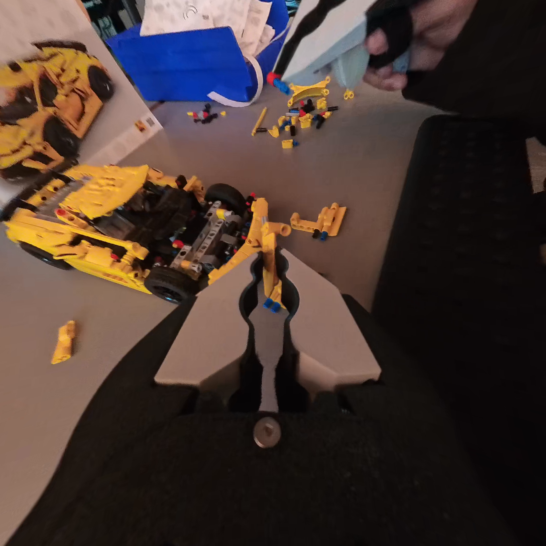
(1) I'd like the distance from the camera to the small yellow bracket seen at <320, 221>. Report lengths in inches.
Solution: 9.0 inches.
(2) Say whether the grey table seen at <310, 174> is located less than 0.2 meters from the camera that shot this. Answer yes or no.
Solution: No.
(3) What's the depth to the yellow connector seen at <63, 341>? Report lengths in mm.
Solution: 197 millimeters.
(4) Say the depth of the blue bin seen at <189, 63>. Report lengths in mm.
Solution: 406 millimeters.
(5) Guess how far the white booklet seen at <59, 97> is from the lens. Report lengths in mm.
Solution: 306 millimeters.
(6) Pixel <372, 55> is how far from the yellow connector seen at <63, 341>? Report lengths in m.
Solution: 0.348 meters.
